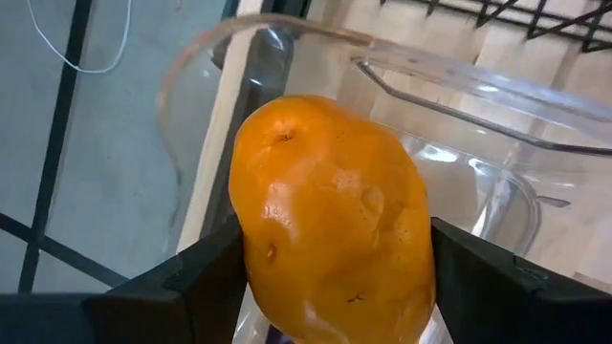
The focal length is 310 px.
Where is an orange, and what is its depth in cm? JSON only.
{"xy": [329, 220], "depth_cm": 8.2}
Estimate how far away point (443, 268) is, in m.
0.088
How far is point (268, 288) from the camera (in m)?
0.088
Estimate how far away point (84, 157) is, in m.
1.181
